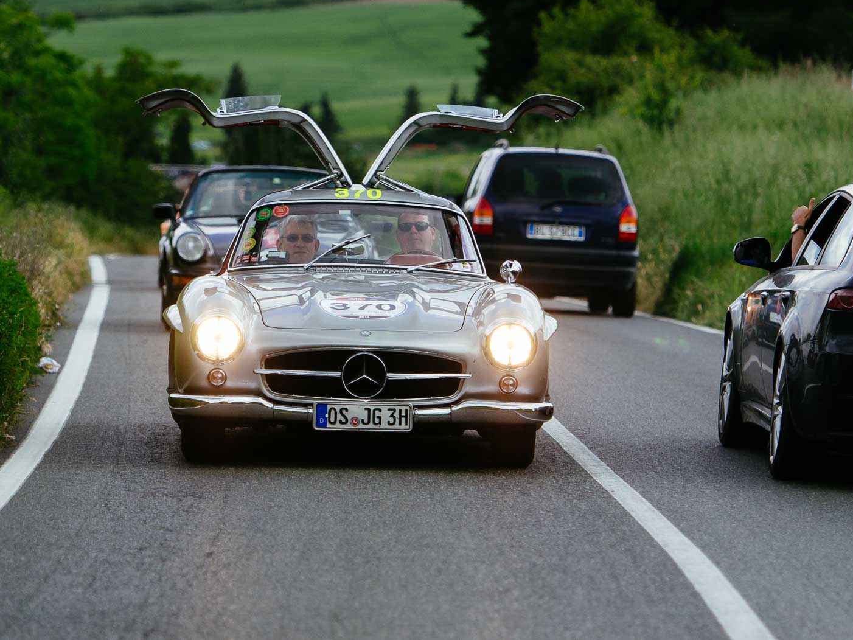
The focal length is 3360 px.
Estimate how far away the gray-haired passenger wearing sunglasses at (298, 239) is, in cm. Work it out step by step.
Edges: (298, 215), (298, 263)
Real size ≈ 27.3 cm
Apparent size = 263 − 215 = 48 px
Distance from the camera = focal length × real size / apparent size = 3360 × 27.3 / 48 = 1911.0 cm
